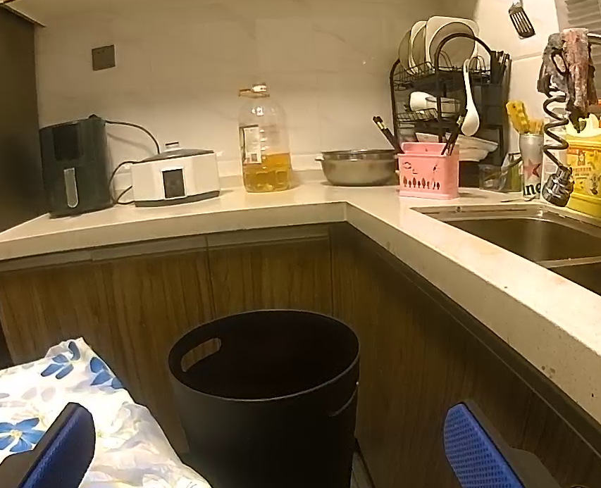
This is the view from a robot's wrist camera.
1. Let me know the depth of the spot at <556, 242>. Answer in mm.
About 856 mm
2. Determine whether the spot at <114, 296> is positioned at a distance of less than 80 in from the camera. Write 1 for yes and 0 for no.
1
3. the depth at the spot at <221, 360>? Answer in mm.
About 581 mm
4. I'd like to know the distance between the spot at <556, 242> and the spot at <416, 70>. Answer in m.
About 0.75 m
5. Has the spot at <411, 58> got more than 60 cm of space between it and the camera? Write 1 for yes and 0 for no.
1
